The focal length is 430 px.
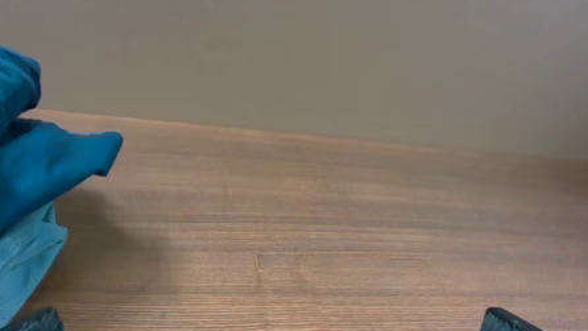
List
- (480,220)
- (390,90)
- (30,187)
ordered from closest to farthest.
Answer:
(30,187) → (480,220) → (390,90)

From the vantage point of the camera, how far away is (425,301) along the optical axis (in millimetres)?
371

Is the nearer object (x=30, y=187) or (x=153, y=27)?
(x=30, y=187)

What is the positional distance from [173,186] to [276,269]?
157 mm

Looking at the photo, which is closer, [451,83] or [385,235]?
[385,235]

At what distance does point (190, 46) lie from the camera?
55.2 cm

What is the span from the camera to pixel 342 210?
1.561 ft

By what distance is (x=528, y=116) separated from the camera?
70.4 cm

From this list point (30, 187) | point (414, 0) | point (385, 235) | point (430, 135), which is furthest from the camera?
point (430, 135)

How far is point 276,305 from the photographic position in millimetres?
333

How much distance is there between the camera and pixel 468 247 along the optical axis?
46.2 cm

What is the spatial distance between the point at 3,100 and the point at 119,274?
0.494 ft

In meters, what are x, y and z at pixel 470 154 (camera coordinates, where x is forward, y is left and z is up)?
(0.697, -0.281, 0.016)

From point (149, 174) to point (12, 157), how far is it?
225 millimetres

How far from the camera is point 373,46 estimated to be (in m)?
0.60

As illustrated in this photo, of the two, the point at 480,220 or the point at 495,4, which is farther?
the point at 495,4

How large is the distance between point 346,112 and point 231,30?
205 millimetres

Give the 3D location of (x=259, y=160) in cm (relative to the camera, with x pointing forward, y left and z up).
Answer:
(54.3, 4.5, 0.6)

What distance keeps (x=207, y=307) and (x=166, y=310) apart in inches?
1.18

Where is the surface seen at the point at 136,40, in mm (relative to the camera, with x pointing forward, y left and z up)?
(535, 199, 158)

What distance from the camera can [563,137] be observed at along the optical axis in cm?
74.1

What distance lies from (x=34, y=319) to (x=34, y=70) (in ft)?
1.00

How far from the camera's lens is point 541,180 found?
2.187 feet
